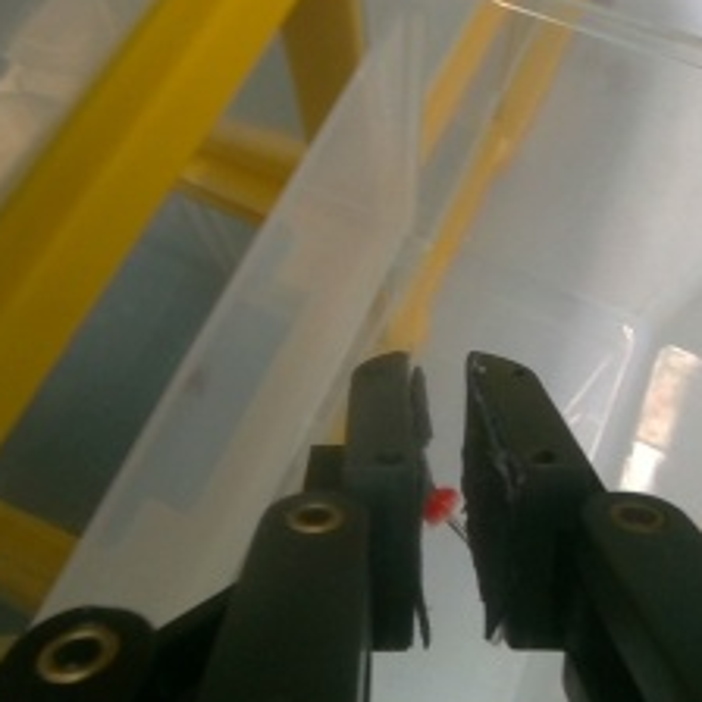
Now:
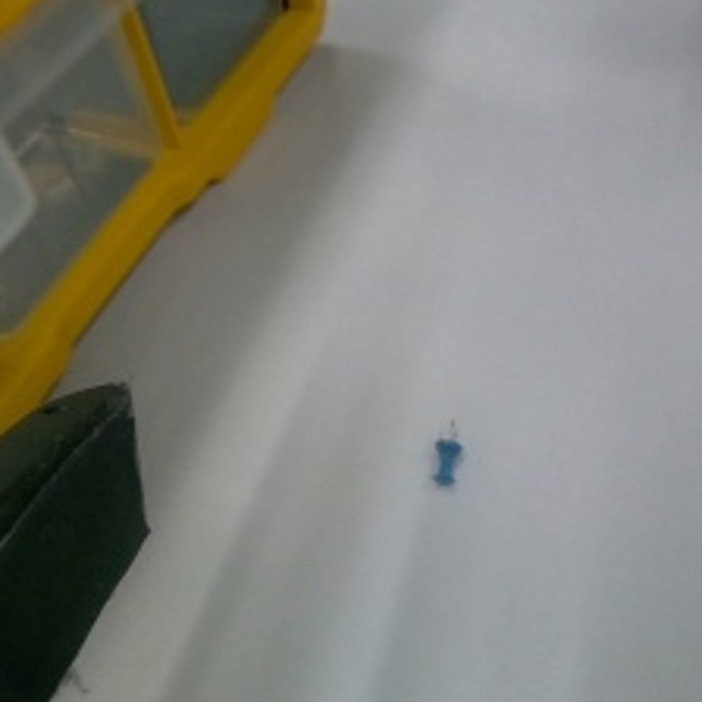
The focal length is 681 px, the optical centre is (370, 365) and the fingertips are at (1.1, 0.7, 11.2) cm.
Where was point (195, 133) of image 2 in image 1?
[510, 88]
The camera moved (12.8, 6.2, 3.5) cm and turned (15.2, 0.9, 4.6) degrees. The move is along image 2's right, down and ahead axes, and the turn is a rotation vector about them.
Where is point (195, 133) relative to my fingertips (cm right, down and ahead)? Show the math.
In image 1: (510, 88)
Lens distortion: small
Corrected for the turn = (510, 88) rotated by (-15.2, -0.9, -4.6) degrees = (476, 274)
Shift in x = 476 - 195 = 281 px
Pixels from centre = 476 - 370 = 106 px
Depth = (focal length * move right - pixels from centre * move ahead) / shift = (681 * 12.8 - 106 * 3.5) / 281 = (8716.8 - 371) / 281 = 8345.8 / 281 = 29.7 cm
Right of the camera = (x - centre x) * depth / focal length = (195 - 370) * 29.7 / 681 = -7.6 cm
Down from the camera = (y - centre y) * depth / focal length = (133 - 365) * 29.7 / 681 = -10.1 cm
Offset = (right, down, depth) - fingertips = (-7.6, -10.1, 29.7) - (1.1, 0.7, 11.2) = (-8.7, -10.8, 18.5) cm
Between the fingers? no
